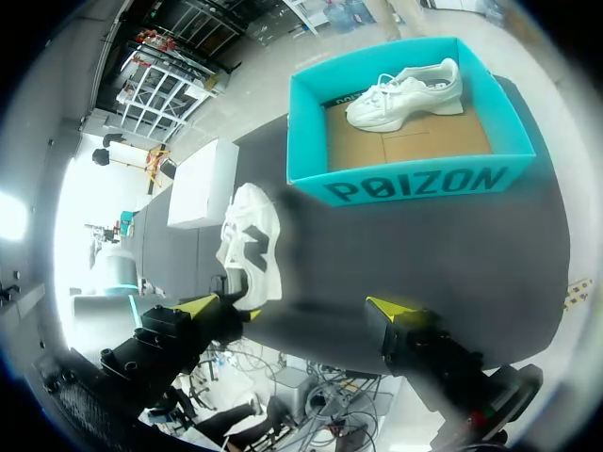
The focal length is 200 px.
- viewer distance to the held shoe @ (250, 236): 39.6 centimeters
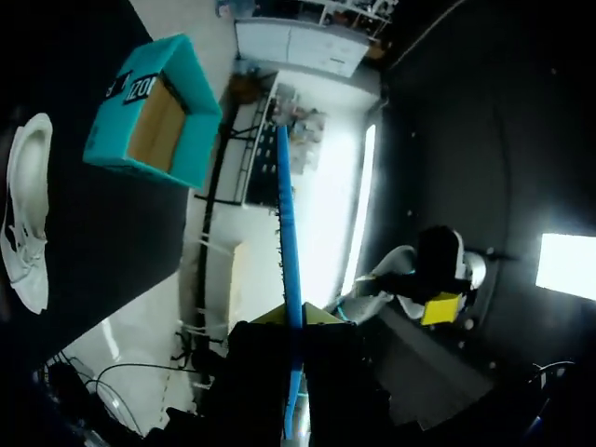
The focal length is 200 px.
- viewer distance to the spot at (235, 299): 278.1 centimeters
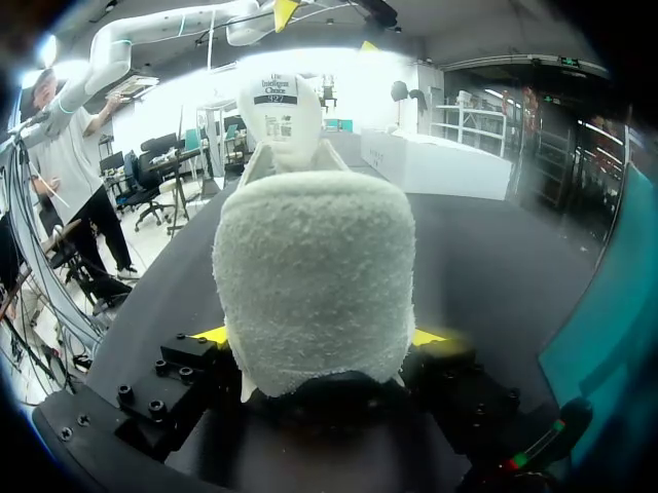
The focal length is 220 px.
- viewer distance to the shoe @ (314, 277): 5.3 centimeters
